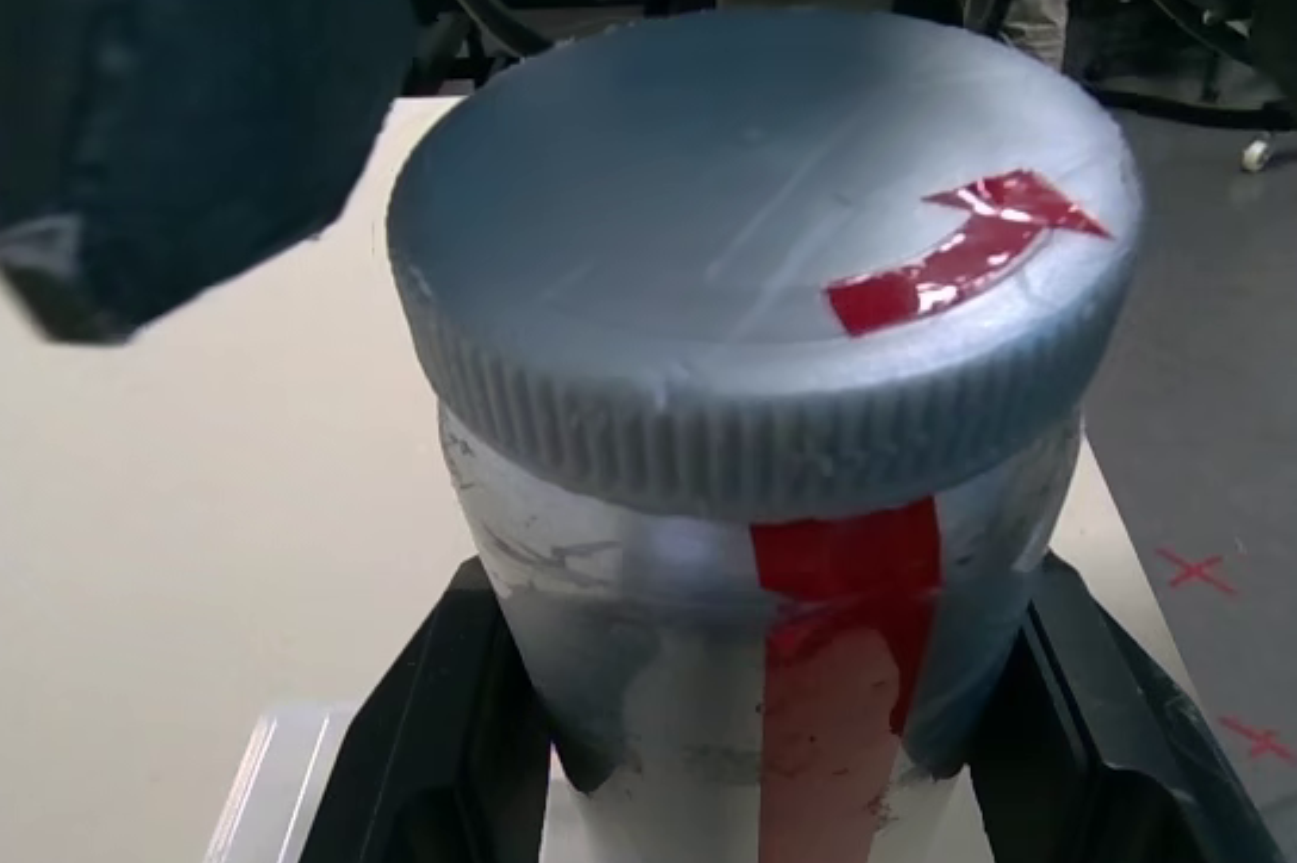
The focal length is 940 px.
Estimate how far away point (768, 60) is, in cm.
8.2
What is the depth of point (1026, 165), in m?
0.07
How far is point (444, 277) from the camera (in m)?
0.07
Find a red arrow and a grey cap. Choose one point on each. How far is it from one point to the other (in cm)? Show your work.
Red arrow: pixel (1009, 206), depth: about 6.8 cm
Grey cap: pixel (687, 282), depth: about 6.5 cm
Difference in the image plane: about 2.4 cm
Depth difference = 6.8 - 6.5 = 0.3 cm
Total distance = sqrt(difference in the image plane^2 + depth difference^2) = sqrt(2.4^2 + 0.3^2) = 2.4 cm
